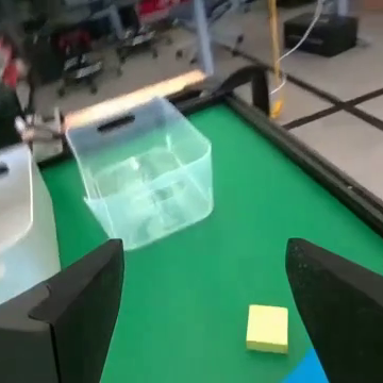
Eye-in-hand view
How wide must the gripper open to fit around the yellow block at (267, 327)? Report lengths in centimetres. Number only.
2.9
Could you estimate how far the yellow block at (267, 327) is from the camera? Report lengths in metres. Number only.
0.256
